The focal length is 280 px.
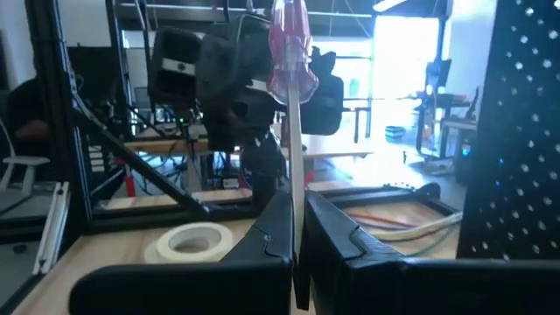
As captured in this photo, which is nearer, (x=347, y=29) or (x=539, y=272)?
(x=539, y=272)

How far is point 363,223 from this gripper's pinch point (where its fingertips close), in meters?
0.50

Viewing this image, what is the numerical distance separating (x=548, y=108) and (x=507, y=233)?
137mm

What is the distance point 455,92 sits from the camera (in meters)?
3.75

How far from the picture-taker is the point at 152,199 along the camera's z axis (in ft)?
2.24

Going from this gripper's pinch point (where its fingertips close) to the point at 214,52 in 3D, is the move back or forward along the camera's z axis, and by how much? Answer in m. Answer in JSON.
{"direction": "forward", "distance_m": 0.114}

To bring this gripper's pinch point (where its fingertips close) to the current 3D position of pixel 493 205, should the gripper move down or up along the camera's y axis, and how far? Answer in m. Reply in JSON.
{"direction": "down", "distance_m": 0.041}

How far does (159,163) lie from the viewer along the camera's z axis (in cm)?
190.4

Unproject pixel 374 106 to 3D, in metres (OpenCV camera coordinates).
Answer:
(1.580, -0.797, 4.704)

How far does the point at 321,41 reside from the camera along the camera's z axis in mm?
4624

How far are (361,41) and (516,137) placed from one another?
15.791 ft

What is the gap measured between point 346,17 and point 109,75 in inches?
148.02

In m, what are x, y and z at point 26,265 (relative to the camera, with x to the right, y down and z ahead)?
(-0.404, 0.178, 0.453)

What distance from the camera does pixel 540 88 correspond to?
0.918 feet

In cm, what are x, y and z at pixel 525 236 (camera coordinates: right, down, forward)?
(25.6, 8.5, 29.2)

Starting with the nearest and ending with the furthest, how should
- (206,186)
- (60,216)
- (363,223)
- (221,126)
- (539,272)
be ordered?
(539,272)
(221,126)
(60,216)
(363,223)
(206,186)

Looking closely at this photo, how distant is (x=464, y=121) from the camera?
3260 mm

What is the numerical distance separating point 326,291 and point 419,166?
13.938ft

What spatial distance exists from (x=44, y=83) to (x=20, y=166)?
199.3cm

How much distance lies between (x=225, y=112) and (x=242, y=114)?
18 millimetres

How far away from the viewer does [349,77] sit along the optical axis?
4.71 metres

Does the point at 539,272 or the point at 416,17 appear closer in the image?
the point at 539,272

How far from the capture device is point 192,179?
1926 millimetres

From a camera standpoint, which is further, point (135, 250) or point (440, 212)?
point (440, 212)

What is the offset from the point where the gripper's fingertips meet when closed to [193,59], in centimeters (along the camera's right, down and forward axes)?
(-8.4, -10.1, 13.7)

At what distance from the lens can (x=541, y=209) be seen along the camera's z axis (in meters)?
0.28

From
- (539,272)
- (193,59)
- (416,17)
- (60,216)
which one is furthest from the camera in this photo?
(416,17)
